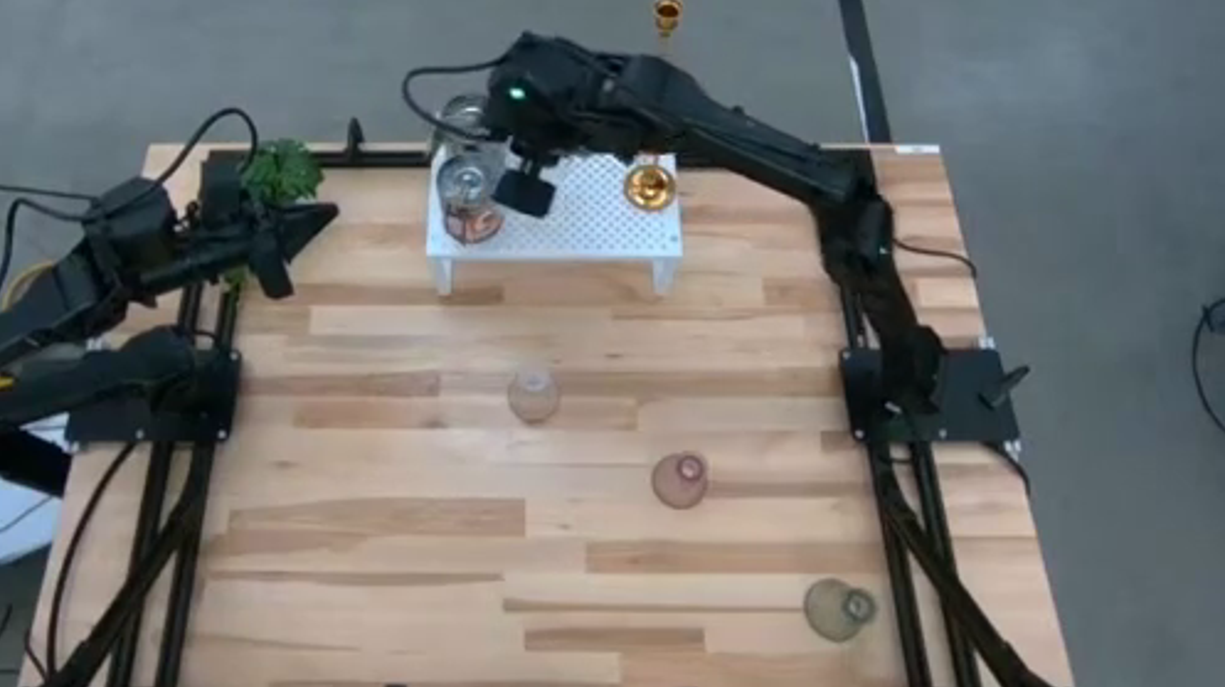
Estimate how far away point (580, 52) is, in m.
0.831
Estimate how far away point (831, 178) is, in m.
0.681
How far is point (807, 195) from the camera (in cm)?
70.2
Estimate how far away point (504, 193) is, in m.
0.821
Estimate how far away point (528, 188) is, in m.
0.826
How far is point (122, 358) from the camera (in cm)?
90.8
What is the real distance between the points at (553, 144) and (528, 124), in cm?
3.2
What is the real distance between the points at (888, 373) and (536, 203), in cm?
45.6
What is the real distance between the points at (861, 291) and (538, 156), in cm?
36.1
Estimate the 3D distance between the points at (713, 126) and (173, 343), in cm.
66.3
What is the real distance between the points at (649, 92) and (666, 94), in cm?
1.6
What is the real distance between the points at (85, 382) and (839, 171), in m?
0.823
